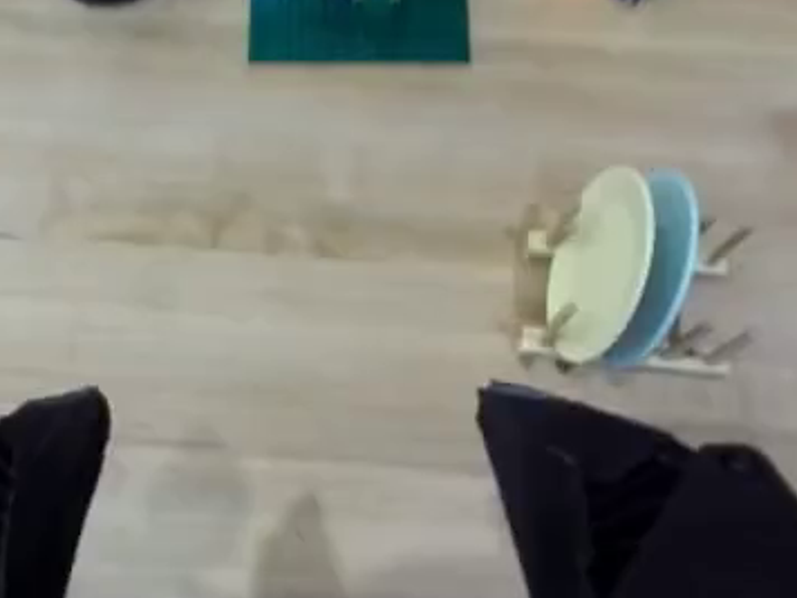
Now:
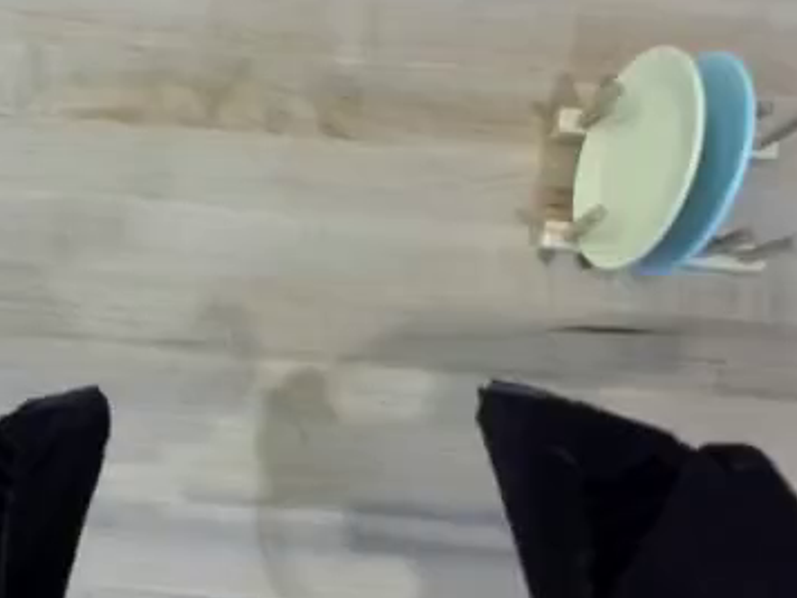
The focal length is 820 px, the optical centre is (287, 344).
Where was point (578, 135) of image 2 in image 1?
[547, 253]
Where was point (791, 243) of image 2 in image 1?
[749, 339]
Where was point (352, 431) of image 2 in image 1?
[348, 530]
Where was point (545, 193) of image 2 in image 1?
[520, 305]
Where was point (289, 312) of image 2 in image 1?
[286, 415]
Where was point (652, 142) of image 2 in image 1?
[612, 247]
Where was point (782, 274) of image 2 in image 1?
[747, 378]
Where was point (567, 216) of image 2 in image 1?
[542, 322]
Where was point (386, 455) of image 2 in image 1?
[381, 555]
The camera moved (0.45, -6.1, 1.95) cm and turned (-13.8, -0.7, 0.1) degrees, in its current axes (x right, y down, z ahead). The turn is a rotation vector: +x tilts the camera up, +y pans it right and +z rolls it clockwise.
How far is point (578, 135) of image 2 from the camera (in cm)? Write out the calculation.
Match in image 1: (547, 253)
Lens distortion: small
Corrected for the turn = (547, 253) rotated by (13.8, 0.7, -0.1) degrees = (573, 42)
Shift in y = 42 − 135 = -93 px
Pixels from centre = 42 − 344 = -302 px
Depth = (focal length × move down − pixels from centre × move ahead) ÷ shift = (820 × (-6.1) − (-302) × 1.95) ÷ (-93) = (-5002 − (-588.9)) ÷ (-93) = -4413.1 ÷ (-93) = 47.5 cm
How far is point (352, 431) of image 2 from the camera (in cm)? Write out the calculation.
Match in image 1: (348, 530)
Lens distortion: small
Corrected for the turn = (348, 530) rotated by (13.8, 0.7, -0.1) degrees = (357, 329)
Shift in y = 329 − 431 = -102 px
Pixels from centre = 329 − 344 = -15 px
Depth = (focal length × move down − pixels from centre × move ahead) ÷ shift = (820 × (-6.1) − (-15) × 1.95) ÷ (-102) = (-5002 − (-29.25)) ÷ (-102) = -4972.75 ÷ (-102) = 48.8 cm
